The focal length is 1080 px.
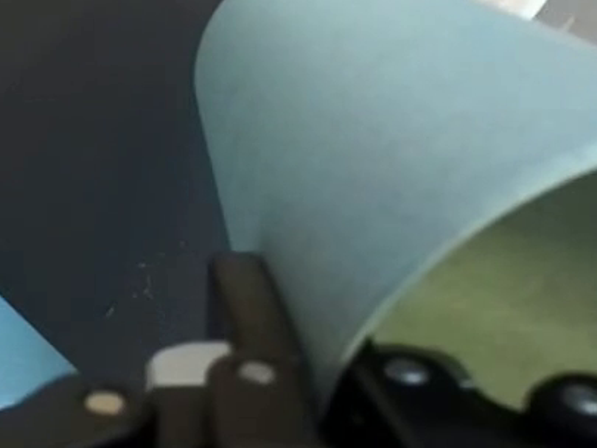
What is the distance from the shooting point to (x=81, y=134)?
370 millimetres

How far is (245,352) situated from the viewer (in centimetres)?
13.4

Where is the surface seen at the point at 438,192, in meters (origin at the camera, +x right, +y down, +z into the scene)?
(0.016, -0.004, 0.134)

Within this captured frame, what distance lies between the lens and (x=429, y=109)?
0.15 m

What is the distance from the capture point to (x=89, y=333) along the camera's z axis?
41.1cm

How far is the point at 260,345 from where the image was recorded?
0.14 meters

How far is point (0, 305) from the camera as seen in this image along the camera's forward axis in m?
0.31

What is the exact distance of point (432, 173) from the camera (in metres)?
0.14

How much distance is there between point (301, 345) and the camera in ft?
0.49

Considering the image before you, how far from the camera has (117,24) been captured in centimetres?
35.9

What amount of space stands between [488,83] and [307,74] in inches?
1.54

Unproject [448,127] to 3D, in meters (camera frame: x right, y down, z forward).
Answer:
(0.018, -0.012, 0.142)

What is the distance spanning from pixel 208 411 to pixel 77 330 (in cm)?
29.4

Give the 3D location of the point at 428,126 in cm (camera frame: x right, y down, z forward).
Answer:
(1.6, -1.3, 14.5)
